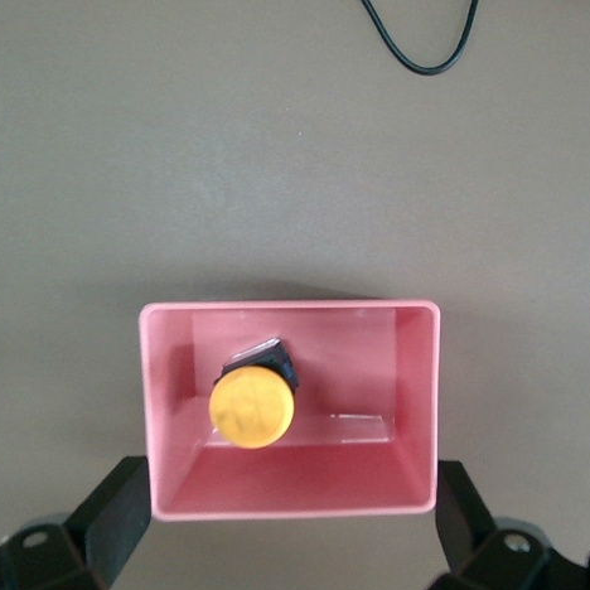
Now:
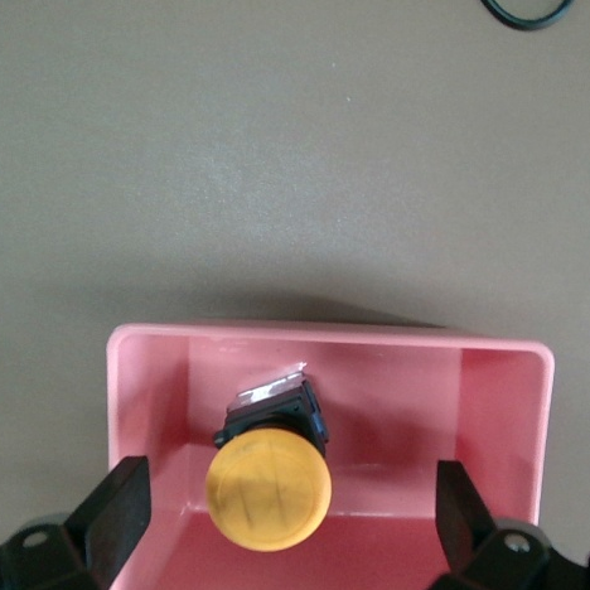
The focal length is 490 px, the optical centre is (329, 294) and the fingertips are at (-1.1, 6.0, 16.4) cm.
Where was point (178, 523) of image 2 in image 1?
[192, 453]
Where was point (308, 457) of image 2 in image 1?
[276, 383]
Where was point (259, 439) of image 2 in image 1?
[243, 372]
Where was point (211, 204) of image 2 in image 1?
[202, 217]
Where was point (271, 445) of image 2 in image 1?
[251, 376]
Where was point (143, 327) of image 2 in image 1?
[163, 304]
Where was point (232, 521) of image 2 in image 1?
[228, 427]
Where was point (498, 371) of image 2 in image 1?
[411, 325]
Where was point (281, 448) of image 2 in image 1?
[258, 378]
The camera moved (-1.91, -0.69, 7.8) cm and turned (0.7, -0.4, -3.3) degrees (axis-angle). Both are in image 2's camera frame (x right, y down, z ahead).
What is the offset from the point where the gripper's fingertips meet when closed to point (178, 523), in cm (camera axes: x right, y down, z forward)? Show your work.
Same point in image 1: (192, 453)
Lens distortion: small
Without the rotation = (192, 453) rotated by (-0.7, 0.4, 3.3) degrees = (186, 451)
Disparity in y = 451 − 523 = -72 px
Pixels from centre = 451 − 294 = 157 px
Depth = (focal length × move down − pixels from centre × move ahead) ÷ disparity = (490 × (-0.69) − 157 × 7.8) ÷ (-72) = (-338.1 − 1224.6) ÷ (-72) = -1562.7 ÷ (-72) = 21.7 cm
Right of the camera ≈ -6.8 cm
Down from the camera ≈ 10.3 cm
Offset = (right, down, depth) − fingertips = (-6.8, 10.3, 21.7) − (-1.1, 6.0, 16.4) = (-5.7, 4.3, 5.3) cm
Is that point where the fingertips would close? no
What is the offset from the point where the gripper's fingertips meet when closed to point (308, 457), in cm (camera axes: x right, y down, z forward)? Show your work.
Same point in image 1: (276, 383)
Lens distortion: small
Without the rotation = (276, 383) rotated by (-0.7, 0.4, 3.3) degrees = (274, 386)
Disparity in y = 386 − 457 = -71 px
Pixels from centre = 386 − 294 = 92 px
Depth = (focal length × move down − pixels from centre × move ahead) ÷ disparity = (490 × (-0.69) − 92 × 7.8) ÷ (-71) = (-338.1 − 717.6) ÷ (-71) = -1055.7 ÷ (-71) = 14.9 cm
Right of the camera = (x − centre x) × depth ÷ focal length = (308 − 329) × 14.9 ÷ 490 = -0.6 cm
Down from the camera = (y − centre y) × depth ÷ focal length = (457 − 294) × 14.9 ÷ 490 = 5.0 cm
Offset = (right, down, depth) − fingertips = (-0.6, 5.0, 14.9) − (-1.1, 6.0, 16.4) = (0.5, -1.0, -1.5) cm
Is that point where the fingertips would close? maybe
